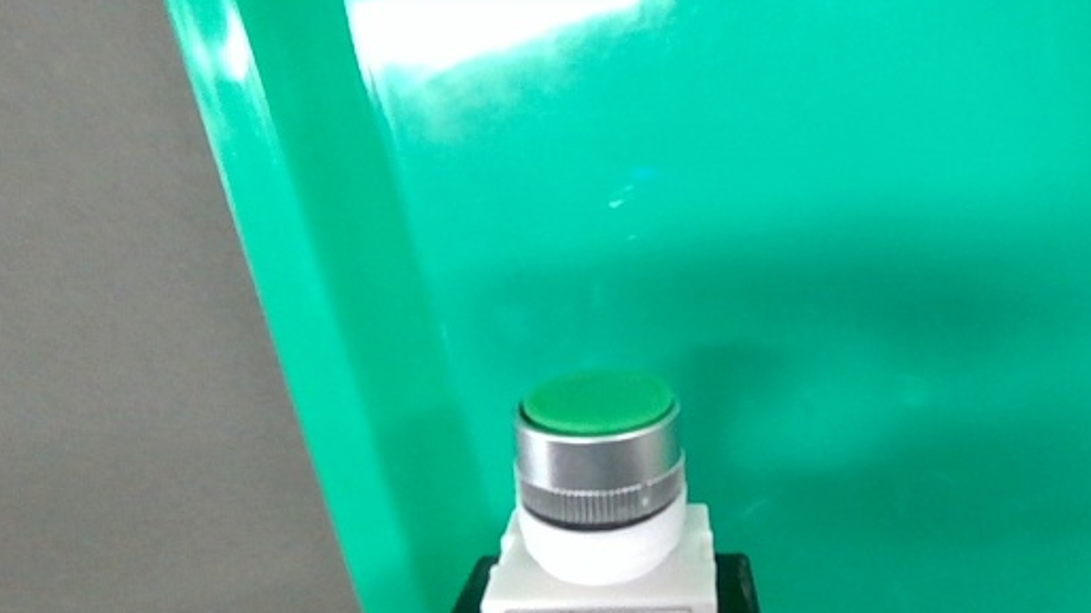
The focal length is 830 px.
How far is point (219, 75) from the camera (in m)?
0.156
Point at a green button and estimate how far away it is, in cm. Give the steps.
Location: (591, 401)
Endpoints: (523, 404), (673, 404)
Apparent size = 673 − 523 = 150 px
Physical size ≈ 2.5 cm
Depth = focal length × physical size / apparent size = 830 × 2.5 / 150 = 13.8 cm
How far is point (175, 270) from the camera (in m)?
0.194
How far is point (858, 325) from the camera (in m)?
0.195
